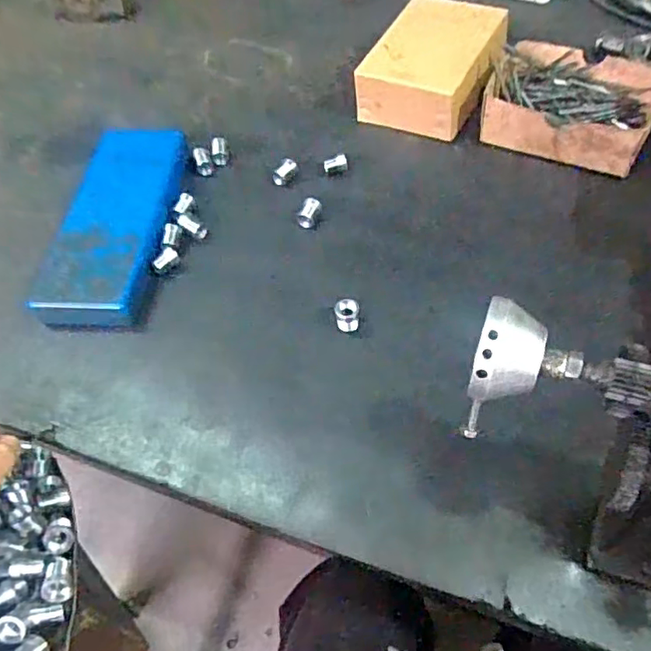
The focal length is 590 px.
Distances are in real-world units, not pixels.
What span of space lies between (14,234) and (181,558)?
58.0cm

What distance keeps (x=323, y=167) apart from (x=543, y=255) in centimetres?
24.9

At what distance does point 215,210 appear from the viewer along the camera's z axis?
61.5 centimetres

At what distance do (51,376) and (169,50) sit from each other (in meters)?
0.499

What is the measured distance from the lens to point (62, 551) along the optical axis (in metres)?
0.431

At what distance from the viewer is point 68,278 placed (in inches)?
20.99

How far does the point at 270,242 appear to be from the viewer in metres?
0.588

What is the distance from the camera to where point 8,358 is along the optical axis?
531mm

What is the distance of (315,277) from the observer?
21.99 inches

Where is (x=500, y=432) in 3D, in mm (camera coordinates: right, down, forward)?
(132, 81, 430)

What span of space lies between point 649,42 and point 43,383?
73.4cm

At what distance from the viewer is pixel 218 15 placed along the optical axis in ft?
2.832

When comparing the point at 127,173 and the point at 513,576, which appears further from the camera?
the point at 127,173

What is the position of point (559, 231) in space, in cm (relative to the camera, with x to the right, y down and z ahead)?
(22.8, -9.1, 56.7)

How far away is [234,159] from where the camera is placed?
26.06 inches

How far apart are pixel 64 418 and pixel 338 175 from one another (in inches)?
14.27

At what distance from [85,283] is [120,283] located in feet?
0.095

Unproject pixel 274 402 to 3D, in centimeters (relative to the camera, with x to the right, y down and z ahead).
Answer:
(-4.1, 6.4, 48.1)

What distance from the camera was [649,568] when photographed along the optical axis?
36.0cm

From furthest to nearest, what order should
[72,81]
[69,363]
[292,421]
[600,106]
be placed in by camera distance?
1. [72,81]
2. [600,106]
3. [69,363]
4. [292,421]

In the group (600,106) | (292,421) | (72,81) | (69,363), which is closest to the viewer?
(292,421)

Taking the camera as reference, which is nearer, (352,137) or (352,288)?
(352,288)

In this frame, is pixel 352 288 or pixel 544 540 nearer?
pixel 544 540
